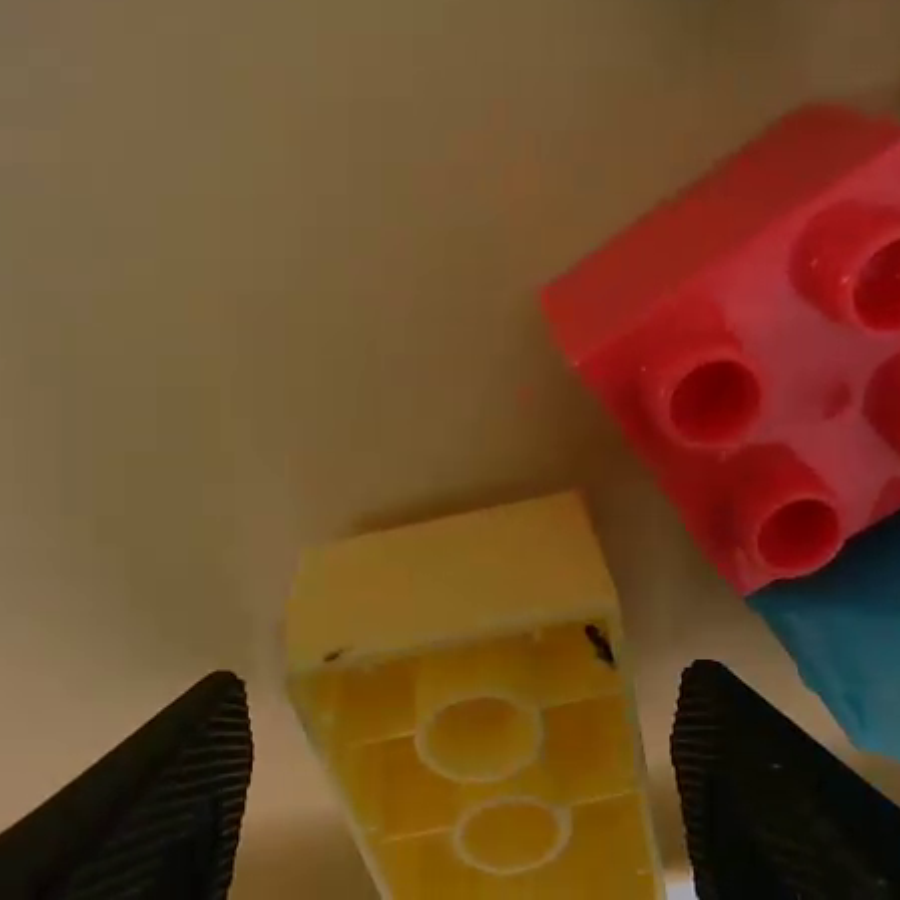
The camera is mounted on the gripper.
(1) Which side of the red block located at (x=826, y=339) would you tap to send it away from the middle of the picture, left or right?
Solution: left
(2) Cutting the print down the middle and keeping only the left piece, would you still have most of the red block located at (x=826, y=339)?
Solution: no
